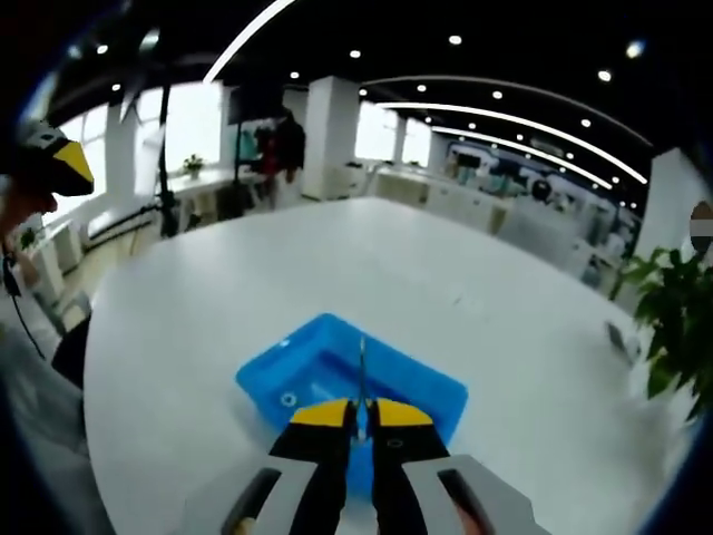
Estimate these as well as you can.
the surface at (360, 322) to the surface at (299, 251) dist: 25.4 cm
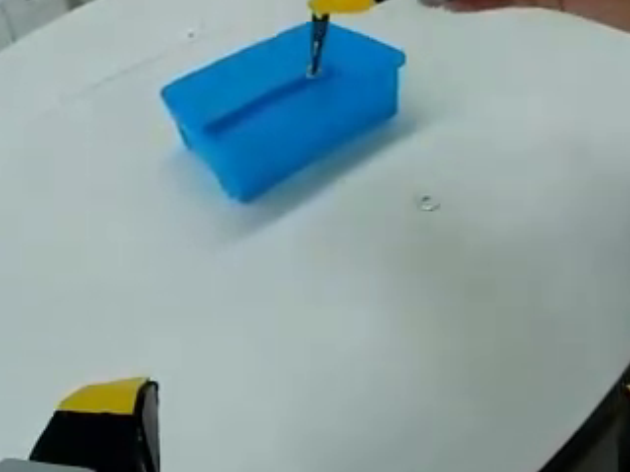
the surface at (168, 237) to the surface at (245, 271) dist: 6.9 cm
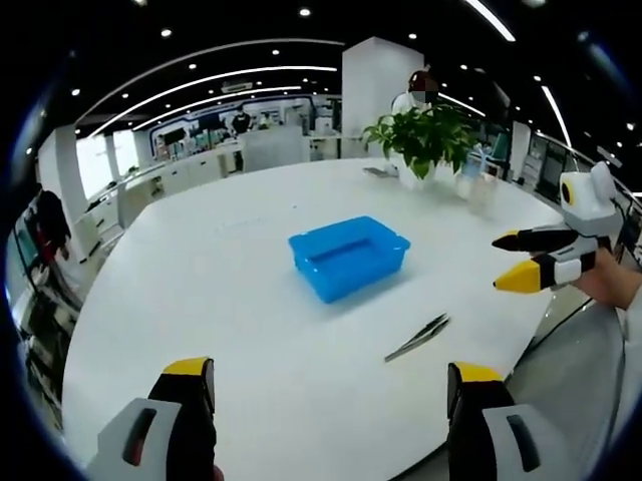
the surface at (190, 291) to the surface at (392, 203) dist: 56.1 cm
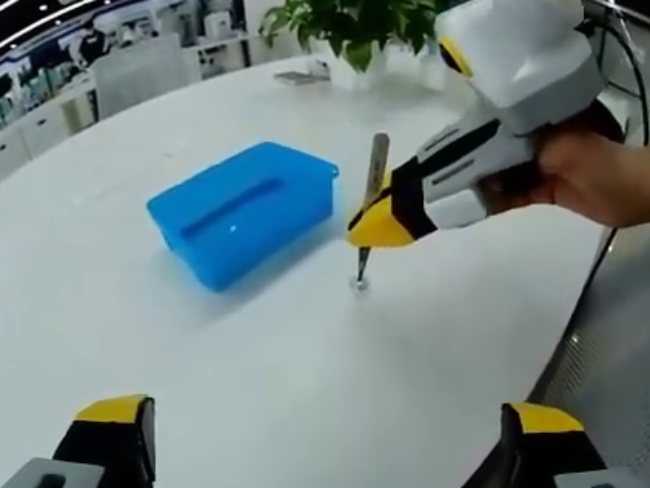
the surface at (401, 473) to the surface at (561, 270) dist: 24.9 cm
